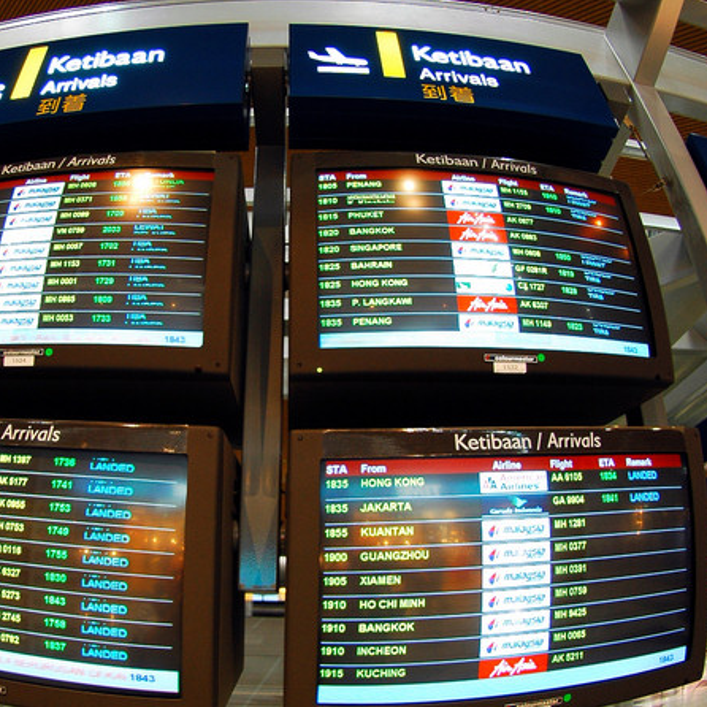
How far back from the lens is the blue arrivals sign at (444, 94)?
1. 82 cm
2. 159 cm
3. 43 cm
2
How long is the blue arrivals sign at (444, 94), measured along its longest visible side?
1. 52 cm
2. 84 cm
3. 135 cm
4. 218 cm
2
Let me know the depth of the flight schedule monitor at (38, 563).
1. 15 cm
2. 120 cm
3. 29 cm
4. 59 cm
2
